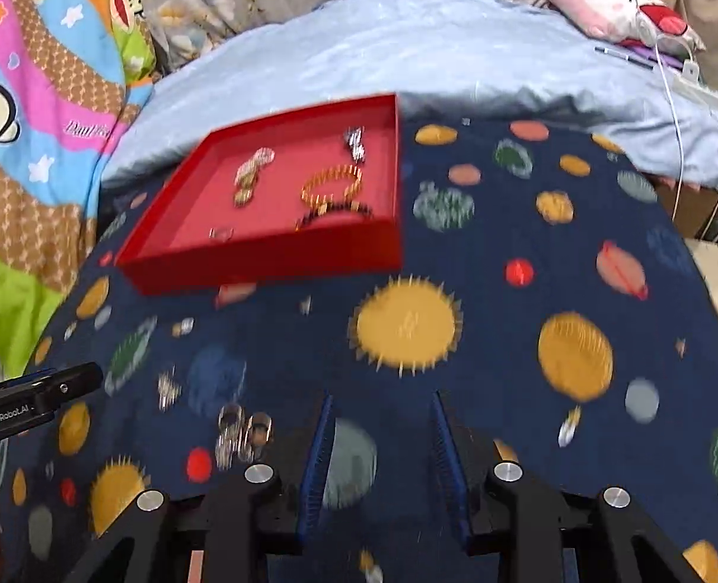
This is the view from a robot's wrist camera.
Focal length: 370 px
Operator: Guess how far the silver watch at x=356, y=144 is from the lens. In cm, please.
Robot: 36.9 centimetres
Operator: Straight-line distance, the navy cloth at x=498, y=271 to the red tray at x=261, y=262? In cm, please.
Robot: 16.6 centimetres
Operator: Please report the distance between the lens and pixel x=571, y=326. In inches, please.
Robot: 7.9 inches
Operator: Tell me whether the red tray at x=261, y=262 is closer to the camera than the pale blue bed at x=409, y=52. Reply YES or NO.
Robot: YES
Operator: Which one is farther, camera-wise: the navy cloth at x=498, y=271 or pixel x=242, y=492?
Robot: the navy cloth at x=498, y=271
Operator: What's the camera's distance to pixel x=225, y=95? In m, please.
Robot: 0.550 metres
